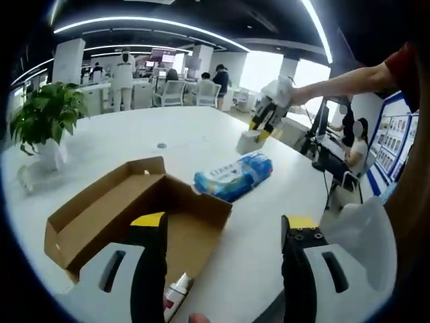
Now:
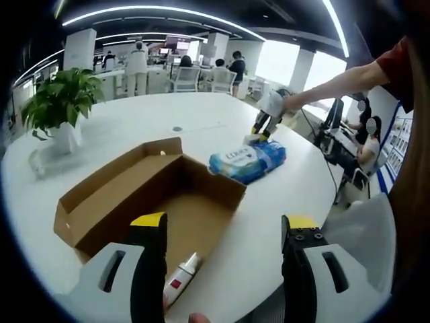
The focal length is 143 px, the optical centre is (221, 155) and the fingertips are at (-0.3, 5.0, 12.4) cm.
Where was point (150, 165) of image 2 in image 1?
[135, 185]
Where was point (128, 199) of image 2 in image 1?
[114, 221]
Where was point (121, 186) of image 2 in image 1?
[107, 206]
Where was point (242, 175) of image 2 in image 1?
[227, 192]
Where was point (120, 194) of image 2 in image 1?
[106, 216]
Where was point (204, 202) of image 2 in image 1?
[191, 222]
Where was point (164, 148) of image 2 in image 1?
[148, 167]
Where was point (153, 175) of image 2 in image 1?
[138, 196]
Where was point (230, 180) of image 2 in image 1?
[215, 199]
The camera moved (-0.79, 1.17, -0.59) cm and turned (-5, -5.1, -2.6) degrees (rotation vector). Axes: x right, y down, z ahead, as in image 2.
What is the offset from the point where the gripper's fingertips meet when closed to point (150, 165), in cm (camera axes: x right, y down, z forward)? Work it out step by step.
Same point in image 1: (135, 185)
Lens distortion: too large to triangulate
Depth by eye ≈ 29.0 cm
Right of the camera ≈ -15.7 cm
Down from the camera ≈ 2.1 cm
Offset = (right, down, depth) − fingertips = (-15.7, 2.1, 29.0) − (-0.3, 5.0, 12.4) = (-15.4, -2.9, 16.6) cm
Between the fingers? no
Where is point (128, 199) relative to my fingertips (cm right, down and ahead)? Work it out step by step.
Same point in image 1: (114, 221)
Lens distortion: too large to triangulate
Depth by eye ≈ 18.8 cm
Right of the camera ≈ -15.0 cm
Down from the camera ≈ 7.1 cm
Offset = (right, down, depth) − fingertips = (-15.0, 7.1, 18.8) − (-0.3, 5.0, 12.4) = (-14.7, 2.1, 6.4) cm
Between the fingers? no
